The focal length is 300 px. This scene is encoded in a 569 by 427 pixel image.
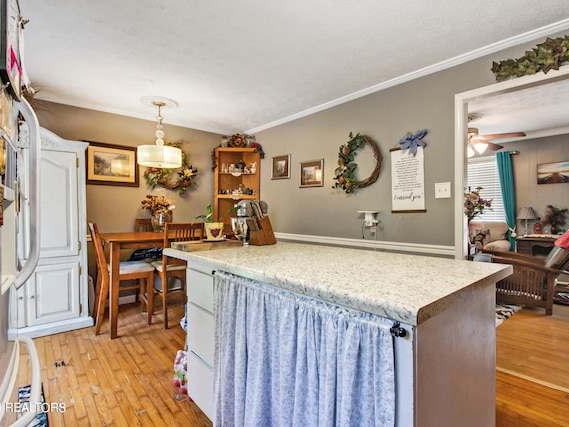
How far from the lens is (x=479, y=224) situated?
5.28 metres

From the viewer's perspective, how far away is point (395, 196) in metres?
2.69

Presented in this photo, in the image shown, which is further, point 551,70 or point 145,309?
point 145,309

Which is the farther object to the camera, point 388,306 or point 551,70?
point 551,70

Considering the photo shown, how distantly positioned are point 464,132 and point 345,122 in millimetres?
1197

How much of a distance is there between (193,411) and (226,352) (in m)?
0.75

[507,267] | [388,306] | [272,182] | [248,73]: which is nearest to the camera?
[388,306]

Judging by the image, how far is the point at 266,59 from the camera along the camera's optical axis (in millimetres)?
2344

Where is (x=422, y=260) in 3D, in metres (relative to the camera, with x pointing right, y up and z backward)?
(0.70, -0.24, -1.47)

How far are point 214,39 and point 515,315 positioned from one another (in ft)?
13.0

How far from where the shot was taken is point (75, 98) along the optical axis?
325cm

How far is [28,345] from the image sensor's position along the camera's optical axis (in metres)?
0.84

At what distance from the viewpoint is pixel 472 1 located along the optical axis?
162 cm

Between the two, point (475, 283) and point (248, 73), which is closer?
point (475, 283)

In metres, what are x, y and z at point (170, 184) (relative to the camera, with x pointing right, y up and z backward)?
(-1.50, 0.38, -3.98)

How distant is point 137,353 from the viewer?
242 centimetres

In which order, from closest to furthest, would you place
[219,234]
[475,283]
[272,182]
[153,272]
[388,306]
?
[388,306], [475,283], [219,234], [153,272], [272,182]

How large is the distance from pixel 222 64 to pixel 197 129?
1942 millimetres

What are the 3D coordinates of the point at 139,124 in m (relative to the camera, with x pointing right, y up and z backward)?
(-1.81, 1.12, -3.79)

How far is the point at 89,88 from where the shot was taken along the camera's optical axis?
2.97 metres

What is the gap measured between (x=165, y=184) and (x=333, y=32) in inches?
112

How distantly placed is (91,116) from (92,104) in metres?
0.14

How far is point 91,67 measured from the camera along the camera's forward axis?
8.30 ft
